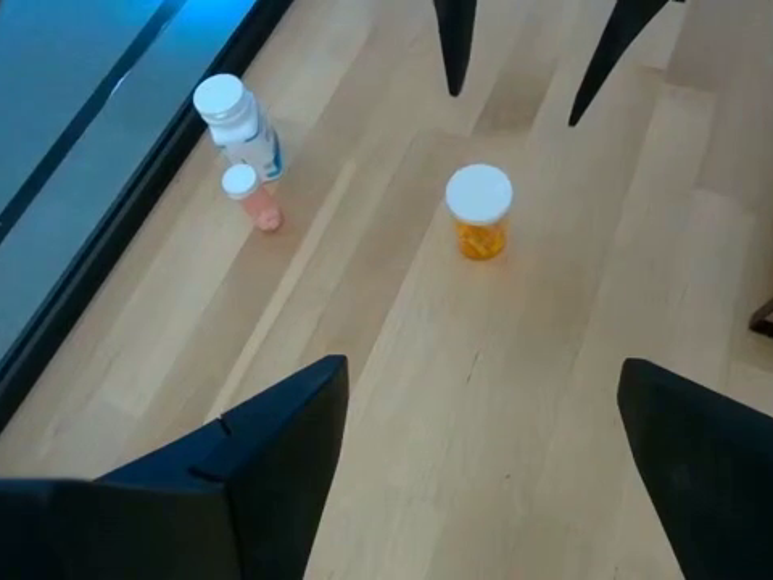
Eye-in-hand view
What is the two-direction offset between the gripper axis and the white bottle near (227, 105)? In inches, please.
6.6 inches left, 2.2 inches up
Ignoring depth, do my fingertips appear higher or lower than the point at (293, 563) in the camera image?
higher
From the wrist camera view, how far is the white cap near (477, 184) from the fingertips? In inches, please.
~10.4 inches
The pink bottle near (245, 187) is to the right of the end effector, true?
no
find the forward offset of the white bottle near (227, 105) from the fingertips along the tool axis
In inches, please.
~12.3 inches
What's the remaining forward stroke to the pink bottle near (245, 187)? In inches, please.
~11.4 inches
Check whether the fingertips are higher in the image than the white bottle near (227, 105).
no
